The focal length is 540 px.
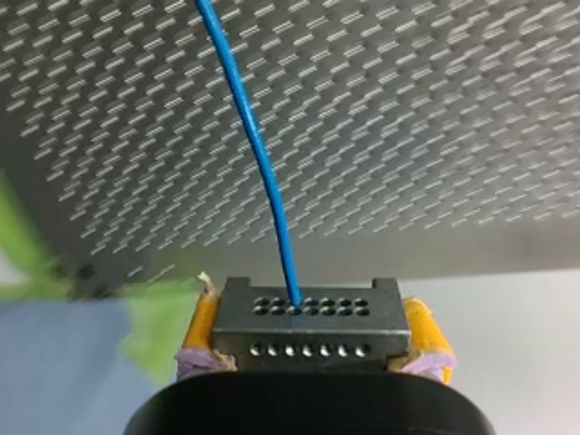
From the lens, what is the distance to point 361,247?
17.59 inches

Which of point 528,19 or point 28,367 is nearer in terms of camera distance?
point 528,19

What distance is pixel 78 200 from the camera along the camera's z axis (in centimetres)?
43.5

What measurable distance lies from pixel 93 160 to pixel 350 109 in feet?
0.63

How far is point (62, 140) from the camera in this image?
39.6 cm

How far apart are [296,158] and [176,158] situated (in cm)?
8.7

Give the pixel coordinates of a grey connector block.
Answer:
(310, 316)

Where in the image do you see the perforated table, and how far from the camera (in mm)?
[481,136], 366 mm

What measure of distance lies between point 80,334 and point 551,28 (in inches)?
23.09

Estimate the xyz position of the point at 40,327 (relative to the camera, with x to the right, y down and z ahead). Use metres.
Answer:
(-0.295, 0.130, 0.655)

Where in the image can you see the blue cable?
(256, 136)

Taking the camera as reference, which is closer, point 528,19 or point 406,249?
point 528,19

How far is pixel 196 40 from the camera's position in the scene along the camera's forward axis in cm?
33.6

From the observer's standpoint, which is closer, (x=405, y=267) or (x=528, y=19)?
(x=528, y=19)

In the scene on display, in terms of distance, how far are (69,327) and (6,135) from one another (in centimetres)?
32.8

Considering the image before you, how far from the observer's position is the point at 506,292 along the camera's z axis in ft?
1.57

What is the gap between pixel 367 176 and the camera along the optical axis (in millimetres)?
398

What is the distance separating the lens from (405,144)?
374 mm

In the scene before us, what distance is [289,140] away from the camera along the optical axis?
380 millimetres

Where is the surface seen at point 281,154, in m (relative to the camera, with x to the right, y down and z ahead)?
(-0.006, -0.044, 0.389)
